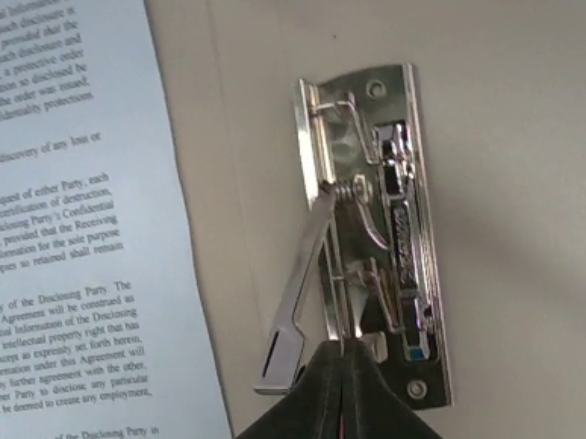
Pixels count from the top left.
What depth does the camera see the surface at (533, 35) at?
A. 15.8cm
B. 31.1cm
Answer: A.
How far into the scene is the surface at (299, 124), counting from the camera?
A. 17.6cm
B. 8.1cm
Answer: A.
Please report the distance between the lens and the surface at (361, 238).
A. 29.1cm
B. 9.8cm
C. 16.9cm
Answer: C.
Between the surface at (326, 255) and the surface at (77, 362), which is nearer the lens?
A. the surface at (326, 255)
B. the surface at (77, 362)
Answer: A.
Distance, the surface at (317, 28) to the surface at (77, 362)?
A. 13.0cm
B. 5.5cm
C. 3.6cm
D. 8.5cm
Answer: A.
